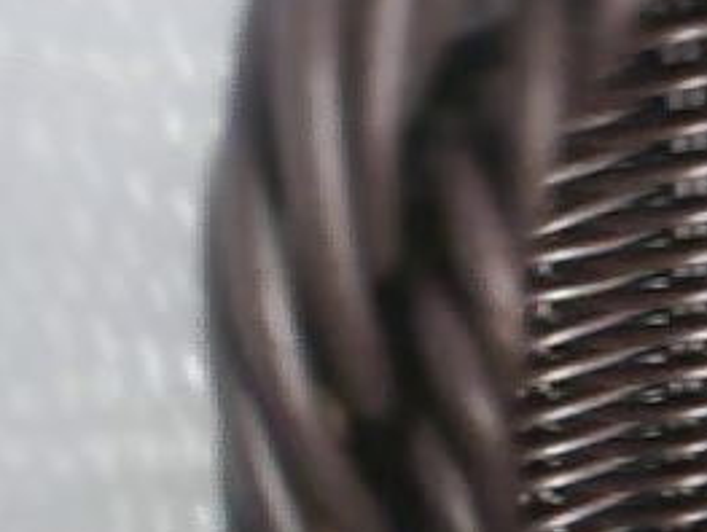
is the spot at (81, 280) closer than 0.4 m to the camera Yes.
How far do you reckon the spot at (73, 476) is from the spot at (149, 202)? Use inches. Roughly 1.7 in.
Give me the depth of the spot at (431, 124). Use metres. Roughly 0.101 m.
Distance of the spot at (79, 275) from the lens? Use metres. Roughly 0.202 m.
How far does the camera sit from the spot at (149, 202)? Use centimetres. Roughly 20.1 cm.
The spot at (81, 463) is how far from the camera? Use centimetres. Roughly 21.0 cm.
